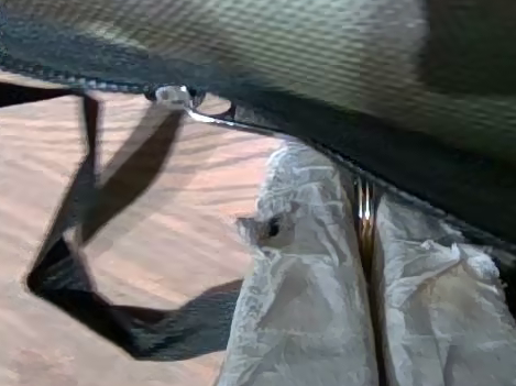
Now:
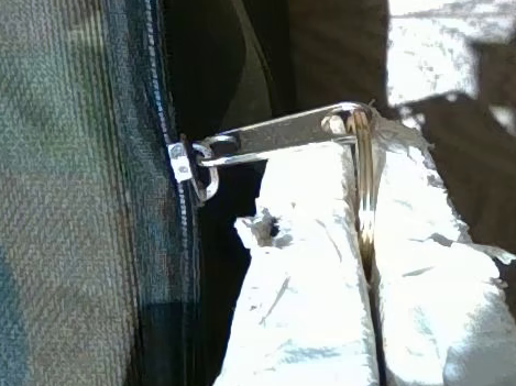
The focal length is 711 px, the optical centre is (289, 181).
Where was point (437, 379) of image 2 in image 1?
on the gripper
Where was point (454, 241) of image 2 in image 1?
on the gripper
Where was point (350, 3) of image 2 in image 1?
out of view
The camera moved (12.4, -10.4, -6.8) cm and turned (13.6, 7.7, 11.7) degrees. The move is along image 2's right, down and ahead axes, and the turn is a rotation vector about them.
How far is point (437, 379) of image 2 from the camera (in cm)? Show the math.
Match in image 1: it moves with the camera, so can't triangulate
Depth by eye ≈ 7.4 cm
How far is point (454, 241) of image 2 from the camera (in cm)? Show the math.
Match in image 1: it moves with the camera, so can't triangulate
Depth by eye ≈ 9.0 cm
